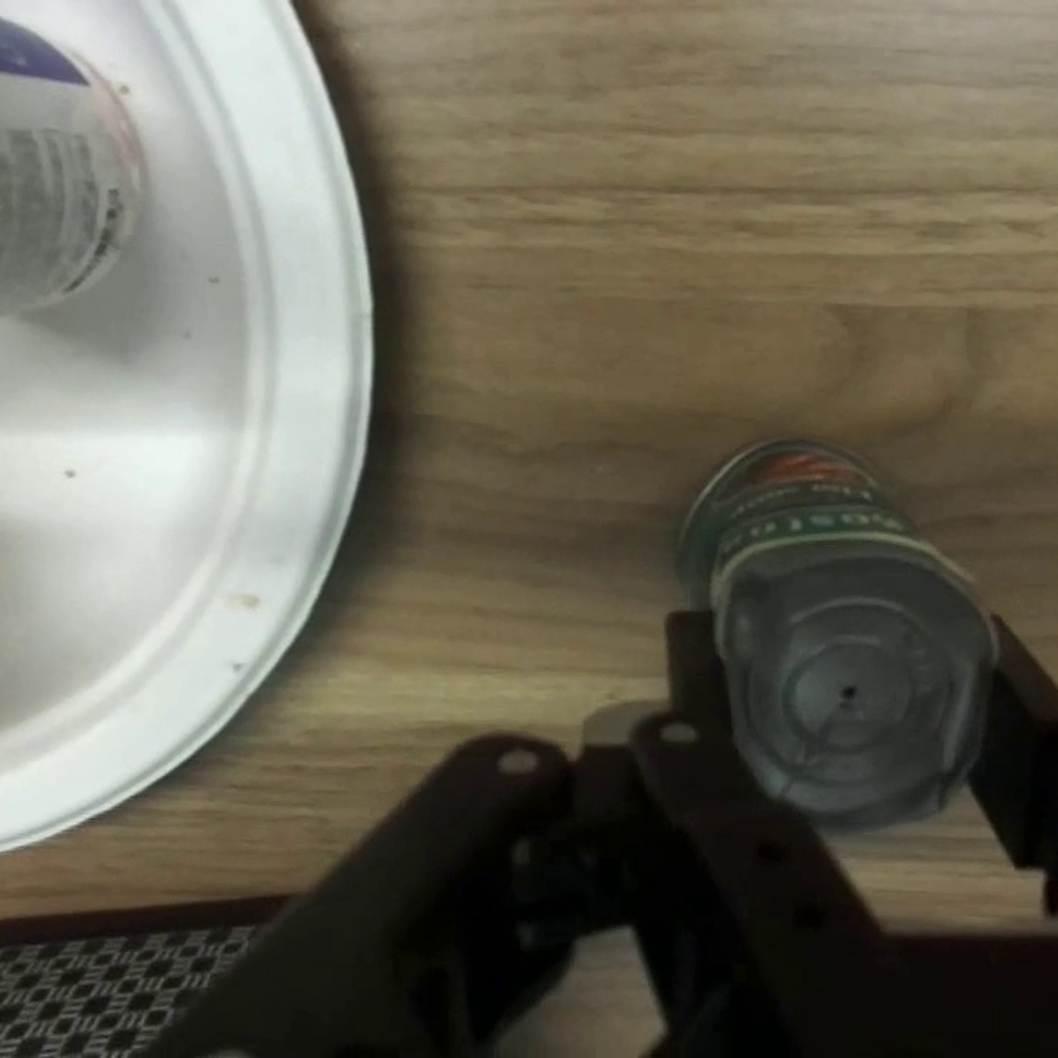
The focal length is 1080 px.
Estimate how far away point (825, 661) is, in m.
0.15
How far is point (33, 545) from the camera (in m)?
0.20
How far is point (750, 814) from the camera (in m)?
0.10
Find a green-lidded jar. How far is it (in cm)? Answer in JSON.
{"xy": [855, 634], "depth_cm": 14.6}
